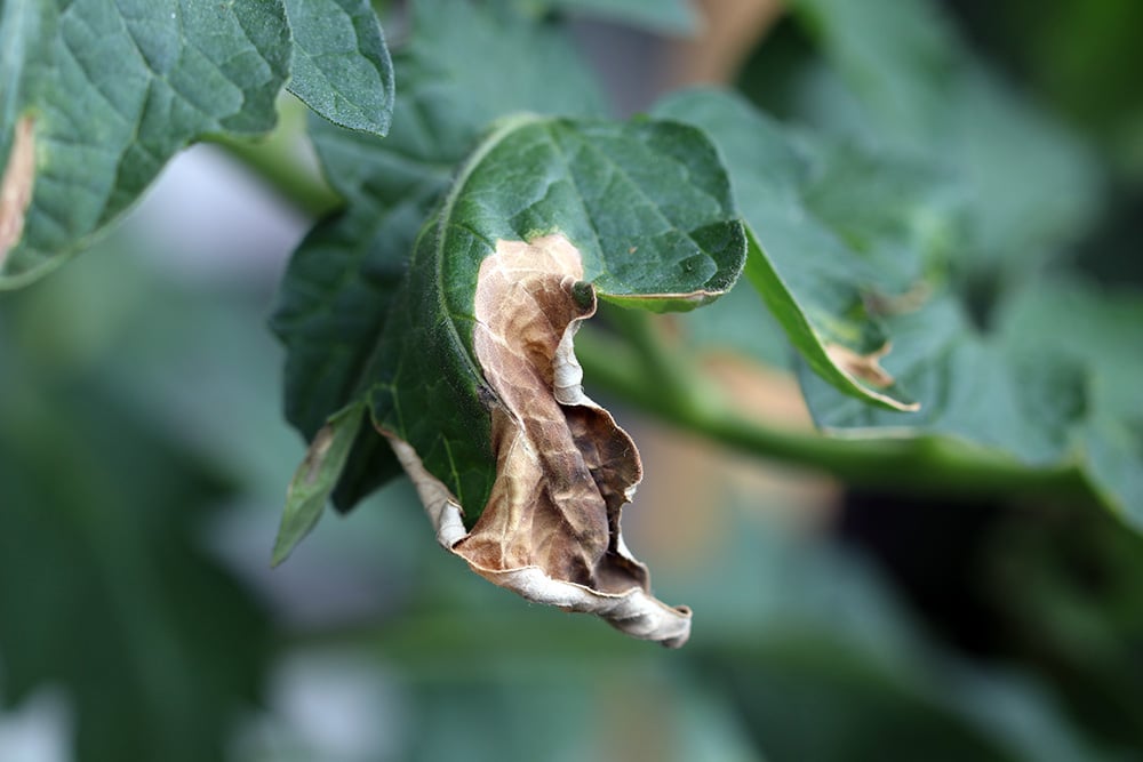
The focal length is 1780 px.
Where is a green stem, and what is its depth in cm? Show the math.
Position in the image: (814, 449)
Opposite edges: (585, 371), (1088, 495)
Span in pixels = √((1088 − 585)² + (495 − 371)²) = 518 px
Actual span ≈ 6.2 cm
Distance = focal length × actual span ÷ span in pixels = 1780 × 6.2 ÷ 518 = 21.3 cm
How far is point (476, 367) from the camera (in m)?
0.13
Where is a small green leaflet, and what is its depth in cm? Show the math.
Position in the image: (824, 237)
Opposite edges: (726, 93), (913, 406)
Span in pixels = √((913 − 726)² + (406 − 93)²) = 365 px
Actual span ≈ 3.6 cm
Distance = focal length × actual span ÷ span in pixels = 1780 × 3.6 ÷ 365 = 17.6 cm
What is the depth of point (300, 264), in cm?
16.0
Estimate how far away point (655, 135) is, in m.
0.15
